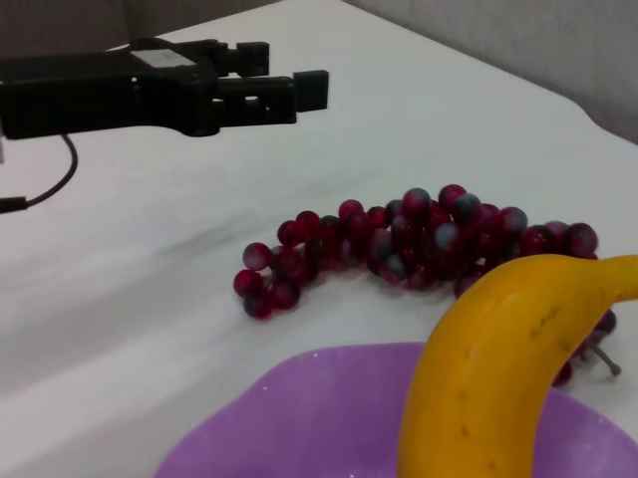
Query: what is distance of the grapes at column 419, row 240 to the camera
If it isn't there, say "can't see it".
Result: roughly 15.7 in
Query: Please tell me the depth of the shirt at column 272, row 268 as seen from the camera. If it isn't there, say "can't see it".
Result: can't see it
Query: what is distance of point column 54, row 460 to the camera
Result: roughly 12.3 in
